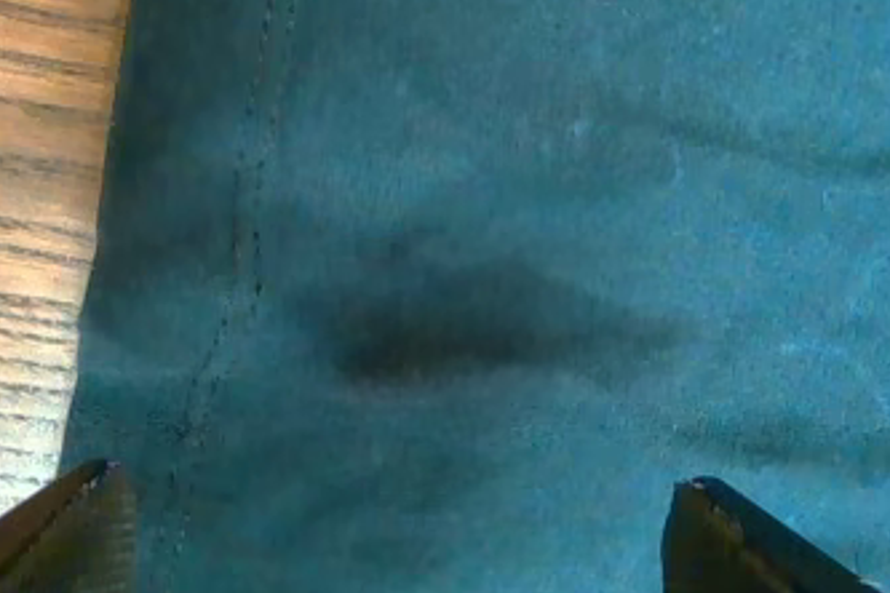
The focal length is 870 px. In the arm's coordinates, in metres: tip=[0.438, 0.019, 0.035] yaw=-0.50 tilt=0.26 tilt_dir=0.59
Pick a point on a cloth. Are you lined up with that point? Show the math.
Cloth: at (685, 156)
Where the gripper would land: (367, 361)
Error right in the image ≈ 0.049 m
Error up in the image ≈ 0.033 m
Image right, in the arm's axes = (cos(yaw), sin(yaw)) = (cos(-0.50), sin(-0.50)) = (0.878, -0.479)
Image up, in the arm's axes = (-sin(yaw), cos(yaw)) = (0.479, 0.878)
Move = error right · image right + error up · image up = 0.049 · (0.878, -0.479) + 0.033 · (0.479, 0.878) = (0.059, 0.006) m
Target = tip + move = (0.438, 0.019) + (0.059, 0.006) = (0.497, 0.025) m
Distance to move = √(0.059² + 0.006²) = 0.059 m
Lined up (within 0.02 m)? 0.059 ≥ 0.02, so no
